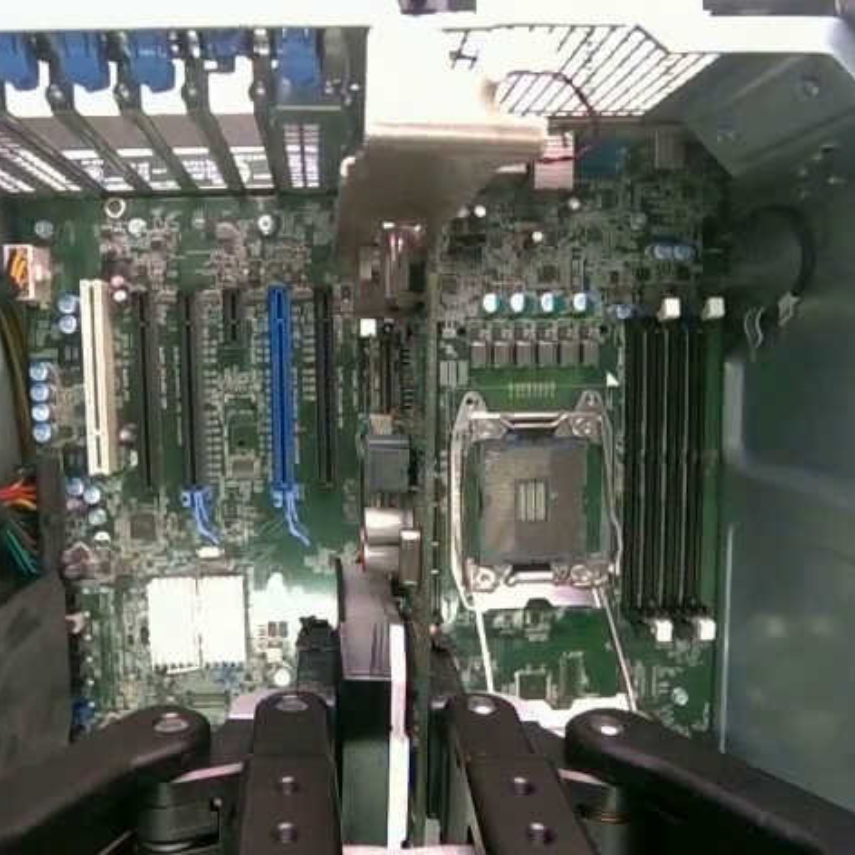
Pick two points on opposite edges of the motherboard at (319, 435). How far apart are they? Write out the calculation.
Physical size ≈ 31.6 cm
Edges: (35, 433), (718, 439)
Apparent size = √((718 - 35)² + (439 - 433)²) = 683 px
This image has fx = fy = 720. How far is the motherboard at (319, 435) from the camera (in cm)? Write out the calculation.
Depth = focal length · physical size / apparent size = 720 · 31.6 / 683 = 33.3 cm
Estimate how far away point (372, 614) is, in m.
0.137
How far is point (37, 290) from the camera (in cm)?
30.5
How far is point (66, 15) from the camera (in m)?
0.169
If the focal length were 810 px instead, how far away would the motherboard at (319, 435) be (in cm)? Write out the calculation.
Depth = focal length · physical size / apparent size = 810 · 31.6 / 683 = 37.5 cm
